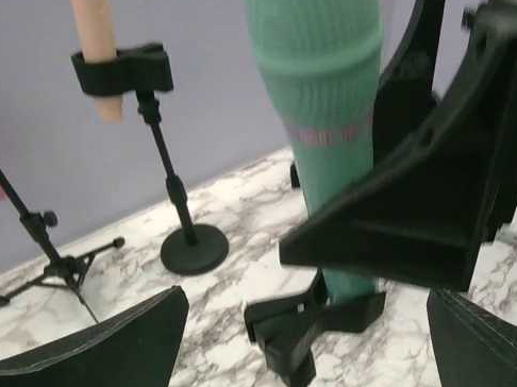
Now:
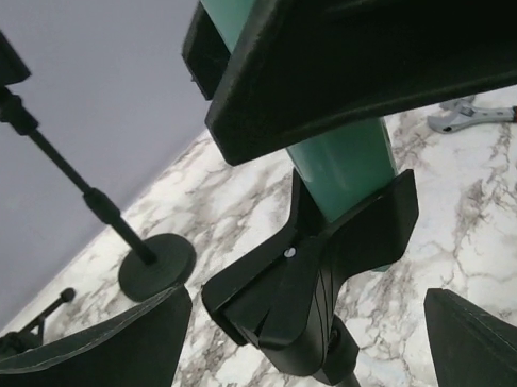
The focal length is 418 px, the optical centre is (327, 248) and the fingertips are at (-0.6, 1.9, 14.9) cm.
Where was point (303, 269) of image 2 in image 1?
[304, 319]
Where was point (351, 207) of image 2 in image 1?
[343, 298]
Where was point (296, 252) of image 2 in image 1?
[304, 308]
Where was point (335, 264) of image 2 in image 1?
[321, 324]
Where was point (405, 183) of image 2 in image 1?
[377, 299]
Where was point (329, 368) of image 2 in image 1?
[293, 378]
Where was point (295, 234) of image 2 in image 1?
[308, 298]
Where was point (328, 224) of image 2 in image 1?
[327, 302]
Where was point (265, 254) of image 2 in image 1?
[288, 302]
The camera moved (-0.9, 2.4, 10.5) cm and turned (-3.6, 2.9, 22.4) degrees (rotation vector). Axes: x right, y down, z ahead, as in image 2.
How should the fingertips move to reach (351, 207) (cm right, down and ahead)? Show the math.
In image 1: (343, 298)
Lens distortion: small
With the camera's turn undone = (343, 298) rotated by (3.6, -2.9, -22.4) degrees = (335, 266)
Parallax in y = 266 - 207 = 59 px
Pixels from centre = 266 - 248 = 18 px
Depth = (focal length * move down - pixels from centre * move ahead) / parallax = (418 * 2.4 - 18 * 10.5) / 59 = (1003.2 - 189) / 59 = 814.2 / 59 = 13.8 cm
Right of the camera = (x - centre x) * depth / focal length = (351 - 327) * 13.8 / 418 = 0.8 cm
Down from the camera = (y - centre y) * depth / focal length = (207 - 248) * 13.8 / 418 = -1.4 cm
From the fingertips = (right, down, depth) - fingertips = (0.8, -1.4, 13.8) - (-0.6, 1.9, 14.9) = (1.4, -3.3, -1.1) cm
Would the fingertips close on that exact spot? no
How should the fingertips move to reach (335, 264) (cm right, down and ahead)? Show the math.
In image 1: (321, 324)
Lens distortion: small
With the camera's turn undone = (321, 324) rotated by (3.6, -2.9, -22.4) degrees = (325, 298)
Parallax in y = 298 - 264 = 34 px
Pixels from centre = 298 - 248 = 50 px
Depth = (focal length * move down - pixels from centre * move ahead) / parallax = (418 * 2.4 - 50 * 10.5) / 34 = (1003.2 - 525) / 34 = 478.2 / 34 = 14.1 cm
Right of the camera = (x - centre x) * depth / focal length = (335 - 327) * 14.1 / 418 = 0.3 cm
Down from the camera = (y - centre y) * depth / focal length = (264 - 248) * 14.1 / 418 = 0.5 cm
From the fingertips = (right, down, depth) - fingertips = (0.3, 0.5, 14.1) - (-0.6, 1.9, 14.9) = (0.9, -1.4, -0.8) cm
Would the fingertips close on that exact spot? maybe
